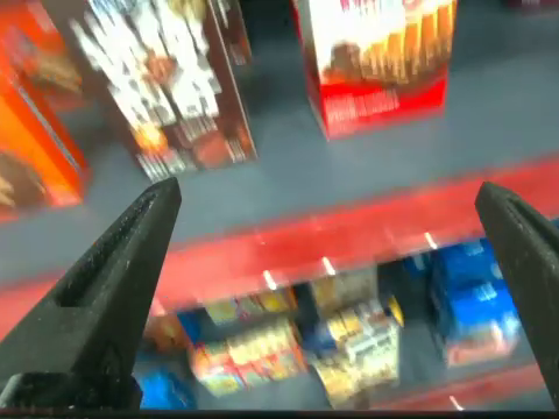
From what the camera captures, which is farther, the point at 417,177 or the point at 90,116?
the point at 90,116

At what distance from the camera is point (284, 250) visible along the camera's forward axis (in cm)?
25.5

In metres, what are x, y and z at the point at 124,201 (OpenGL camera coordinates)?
(-0.119, 0.006, -0.299)

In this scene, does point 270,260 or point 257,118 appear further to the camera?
point 257,118

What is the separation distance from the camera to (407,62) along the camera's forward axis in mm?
269

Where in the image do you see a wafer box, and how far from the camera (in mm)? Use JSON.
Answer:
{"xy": [379, 58], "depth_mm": 263}

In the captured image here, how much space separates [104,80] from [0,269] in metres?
0.152

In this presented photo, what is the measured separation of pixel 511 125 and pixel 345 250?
0.532 ft

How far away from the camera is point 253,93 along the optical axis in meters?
0.384

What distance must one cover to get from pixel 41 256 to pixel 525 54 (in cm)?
44.5

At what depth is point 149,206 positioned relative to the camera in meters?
0.107

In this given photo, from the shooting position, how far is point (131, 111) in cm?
26.3

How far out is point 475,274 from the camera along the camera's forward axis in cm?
50.7

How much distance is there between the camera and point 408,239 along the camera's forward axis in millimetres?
258

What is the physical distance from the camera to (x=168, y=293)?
26.0 cm

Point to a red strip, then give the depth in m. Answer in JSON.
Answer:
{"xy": [393, 233], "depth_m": 0.256}

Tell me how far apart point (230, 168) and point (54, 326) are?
236 mm

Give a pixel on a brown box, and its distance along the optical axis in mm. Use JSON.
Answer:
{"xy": [177, 80], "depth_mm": 251}

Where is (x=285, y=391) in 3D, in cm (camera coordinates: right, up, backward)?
(1.1, -27.6, -57.4)

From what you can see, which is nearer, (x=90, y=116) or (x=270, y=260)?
(x=270, y=260)
